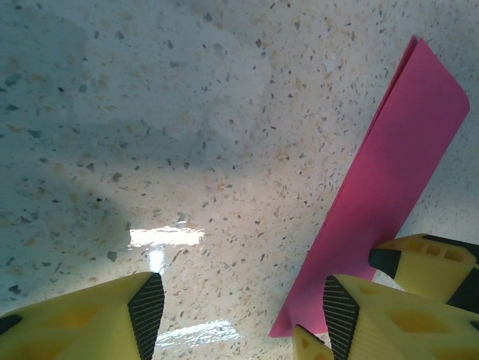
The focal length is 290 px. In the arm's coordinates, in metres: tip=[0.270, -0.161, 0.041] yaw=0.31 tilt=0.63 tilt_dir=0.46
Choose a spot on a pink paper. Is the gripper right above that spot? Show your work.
Pink paper: pixel (421, 112)
Where the gripper would land: (195, 238)
Error right in the image ≈ 0.166 m
Error up in the image ≈ 0.036 m
Image right, in the arm's axes = (cos(yaw), sin(yaw)) = (cos(0.31), sin(0.31)) = (0.952, 0.305)
Image up, in the arm's axes = (-sin(yaw), cos(yaw)) = (-0.305, 0.952)
Move = error right × image right + error up × image up = 0.166 × (0.952, 0.305) + 0.036 × (-0.305, 0.952) = (0.147, 0.085) m
New position = tip + move = (0.270, -0.161) + (0.147, 0.085) = (0.417, -0.076) m
Distance to move = √(0.147² + 0.085²) = 0.170 m
Lined up (within 0.02 m)? 0.170 ≥ 0.02, so no
